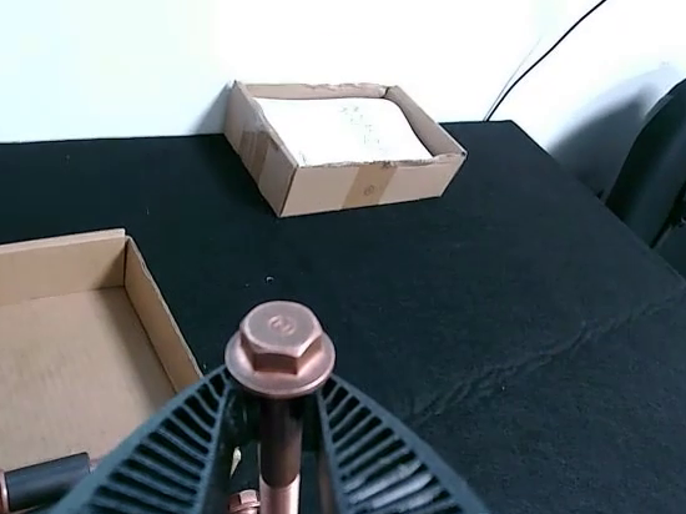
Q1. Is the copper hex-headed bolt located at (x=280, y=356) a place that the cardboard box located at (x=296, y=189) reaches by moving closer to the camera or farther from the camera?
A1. Closer

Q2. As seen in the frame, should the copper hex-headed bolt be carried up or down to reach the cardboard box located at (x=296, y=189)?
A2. Up

